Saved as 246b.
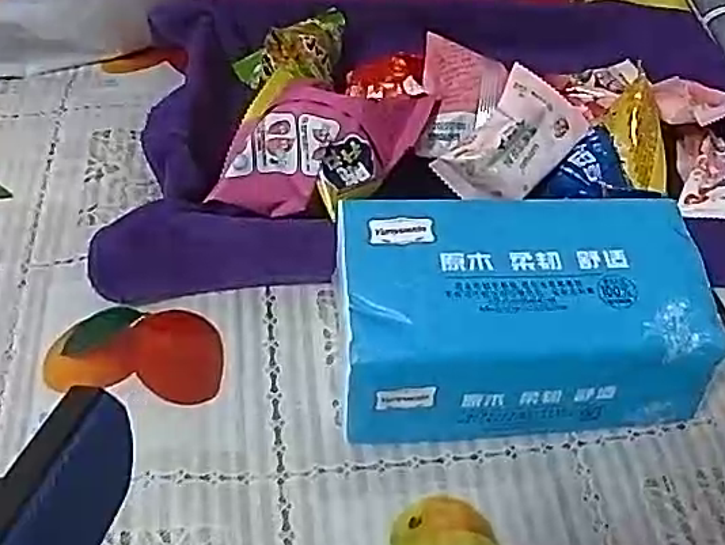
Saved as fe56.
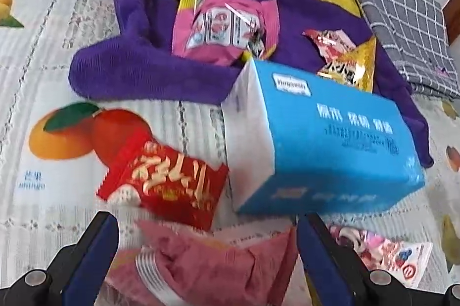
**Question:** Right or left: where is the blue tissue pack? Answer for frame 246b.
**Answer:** Right.

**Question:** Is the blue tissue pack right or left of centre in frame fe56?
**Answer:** Right.

